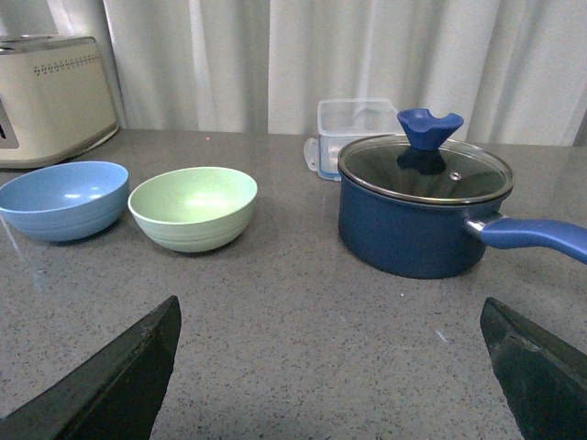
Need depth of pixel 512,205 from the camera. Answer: 0.48 m.
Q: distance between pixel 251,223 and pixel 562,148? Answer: 0.61 m.
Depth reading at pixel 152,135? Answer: 0.74 m.
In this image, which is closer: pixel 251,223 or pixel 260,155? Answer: Pixel 251,223.
